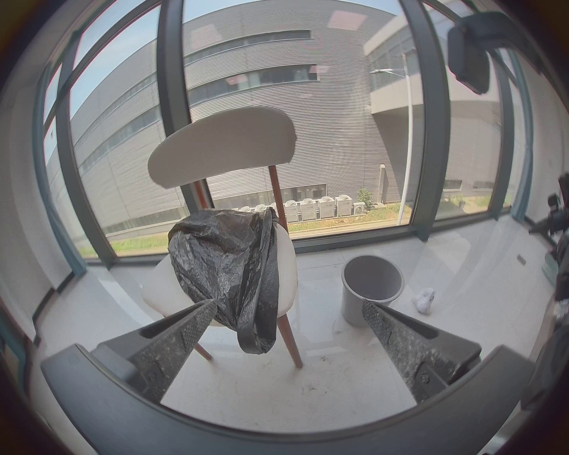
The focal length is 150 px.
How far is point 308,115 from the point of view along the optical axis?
0.668 metres

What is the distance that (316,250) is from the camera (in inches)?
38.62

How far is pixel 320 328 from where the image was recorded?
1.826 ft

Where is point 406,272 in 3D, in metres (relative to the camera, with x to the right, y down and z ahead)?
(0.687, 0.249, 0.703)

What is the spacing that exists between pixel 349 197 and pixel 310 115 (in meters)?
0.524

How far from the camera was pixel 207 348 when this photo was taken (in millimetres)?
505

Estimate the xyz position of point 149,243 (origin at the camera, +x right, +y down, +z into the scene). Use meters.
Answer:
(-1.109, 0.125, 1.018)

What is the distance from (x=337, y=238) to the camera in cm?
99.1

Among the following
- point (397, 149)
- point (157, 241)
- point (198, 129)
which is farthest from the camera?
point (157, 241)

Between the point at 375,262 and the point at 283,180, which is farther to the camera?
the point at 283,180

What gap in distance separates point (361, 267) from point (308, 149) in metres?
0.643

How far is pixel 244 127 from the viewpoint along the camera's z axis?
1.084 feet

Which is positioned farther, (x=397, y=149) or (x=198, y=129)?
(x=397, y=149)

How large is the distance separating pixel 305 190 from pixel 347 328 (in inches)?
28.72

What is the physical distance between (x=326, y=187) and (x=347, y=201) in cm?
17.1

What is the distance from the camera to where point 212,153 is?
1.205 feet

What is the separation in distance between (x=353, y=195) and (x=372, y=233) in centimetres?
31.0

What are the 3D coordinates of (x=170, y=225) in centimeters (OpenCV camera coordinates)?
(-80.6, -1.7, 94.5)

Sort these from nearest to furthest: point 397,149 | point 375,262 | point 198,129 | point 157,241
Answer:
point 198,129
point 375,262
point 397,149
point 157,241

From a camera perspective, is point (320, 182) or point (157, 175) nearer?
point (157, 175)

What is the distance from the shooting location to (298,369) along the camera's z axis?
427 mm

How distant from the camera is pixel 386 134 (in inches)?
27.88

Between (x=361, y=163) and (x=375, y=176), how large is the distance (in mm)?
134
